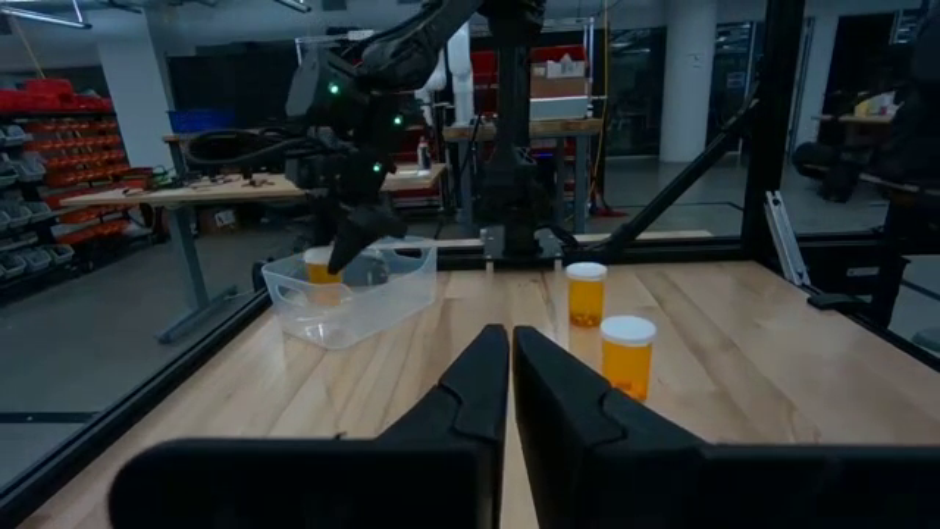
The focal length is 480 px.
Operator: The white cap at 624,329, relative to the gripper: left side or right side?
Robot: Right
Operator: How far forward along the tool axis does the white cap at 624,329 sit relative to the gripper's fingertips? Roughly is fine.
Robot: 267 mm
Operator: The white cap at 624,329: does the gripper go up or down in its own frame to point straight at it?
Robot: Down
